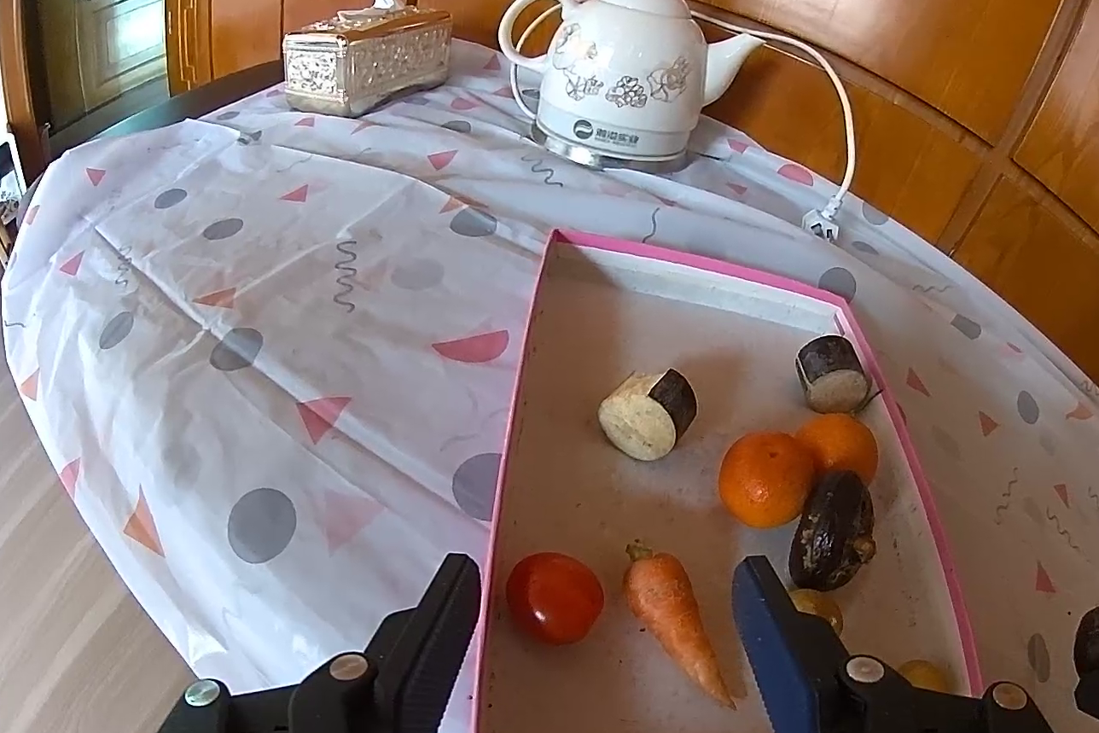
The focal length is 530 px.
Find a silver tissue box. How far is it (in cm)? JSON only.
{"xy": [368, 58], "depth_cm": 38.1}
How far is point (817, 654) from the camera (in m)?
0.078
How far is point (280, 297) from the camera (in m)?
0.237
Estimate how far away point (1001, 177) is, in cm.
36.5
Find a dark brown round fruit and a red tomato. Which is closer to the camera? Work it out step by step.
Dark brown round fruit: pixel (833, 532), depth ~ 17.3 cm
Red tomato: pixel (555, 596), depth ~ 15.0 cm
Compare the depths: 15.0 < 17.3
Closer to the camera: red tomato
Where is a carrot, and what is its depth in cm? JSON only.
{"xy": [677, 621], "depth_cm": 15.9}
